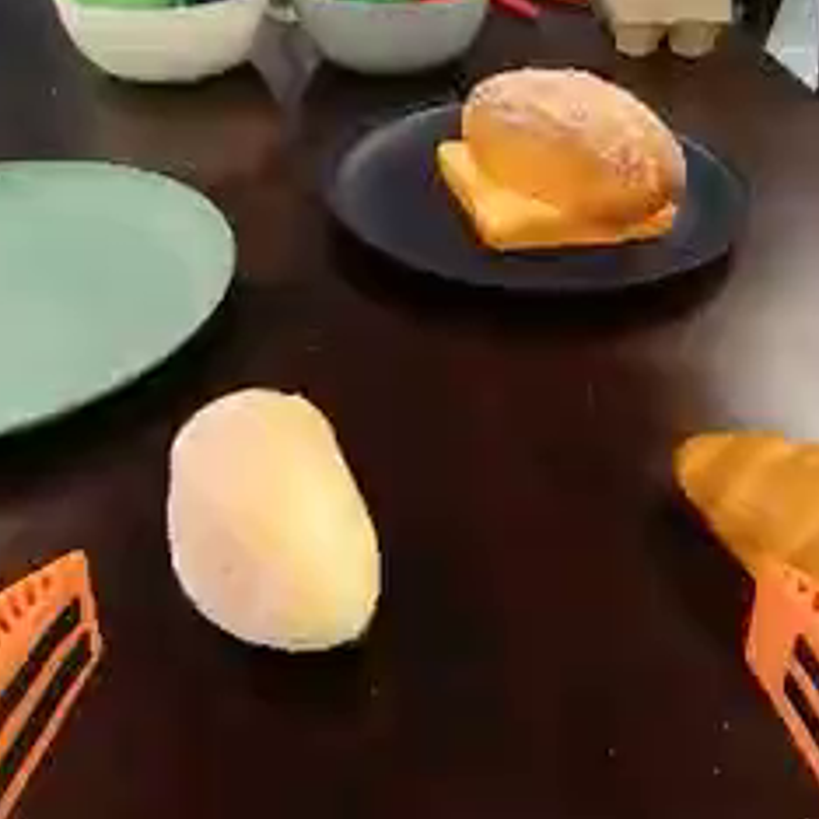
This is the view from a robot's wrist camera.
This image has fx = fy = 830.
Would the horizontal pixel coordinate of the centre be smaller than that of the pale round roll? Yes
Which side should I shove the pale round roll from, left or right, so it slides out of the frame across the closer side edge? Left
